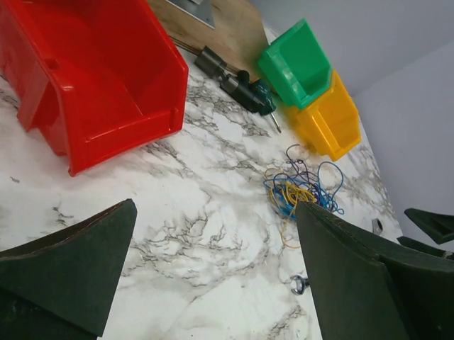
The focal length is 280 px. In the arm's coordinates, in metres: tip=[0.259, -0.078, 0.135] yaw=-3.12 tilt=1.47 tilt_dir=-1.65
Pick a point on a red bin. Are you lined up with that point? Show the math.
Red bin: at (96, 72)
Going straight down, the gripper lands at: (119, 254)
Gap right in the image: about -0.063 m
Gap up in the image: about 0.165 m
Image right, in the arm's axes = (cos(yaw), sin(yaw)) = (cos(-3.12), sin(-3.12)) = (-1.000, -0.022)
Image up, in the arm's axes = (-sin(yaw), cos(yaw)) = (0.022, -1.000)
Move = gap right * image right + gap up * image up = -0.063 * (-1.000, -0.022) + 0.165 * (0.022, -1.000) = (0.067, -0.164) m
Target = tip + move = (0.259, -0.078) + (0.067, -0.164) = (0.326, -0.242) m
Distance to move = sqrt(0.067^2 + (-0.164)^2) = 0.177 m
Lined up (within 0.02 m)? 0.177 >= 0.02, so no
